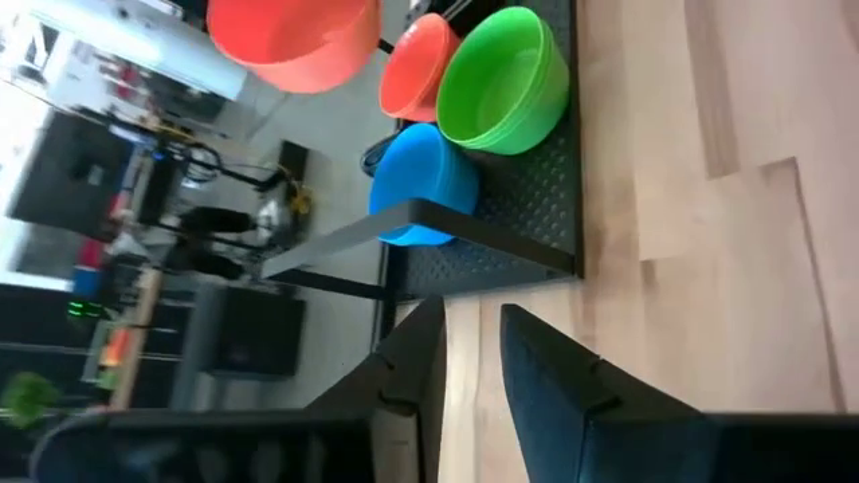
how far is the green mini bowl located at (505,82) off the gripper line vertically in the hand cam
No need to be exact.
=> 6cm up
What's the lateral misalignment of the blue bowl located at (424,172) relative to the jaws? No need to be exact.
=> 2cm left
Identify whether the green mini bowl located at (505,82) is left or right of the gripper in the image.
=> Right
